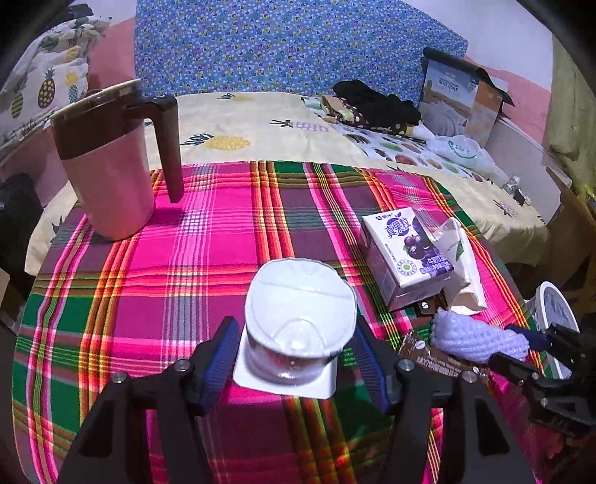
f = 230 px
Estimate how far from the lens the cup at column 298, row 320 is.
Answer:
8.6 cm
Estimate the camera's range to the spot at column 247, row 261.
Answer:
17.4 cm
The spot at column 383, row 278 is how far from the camera?
Answer:
15.9 cm
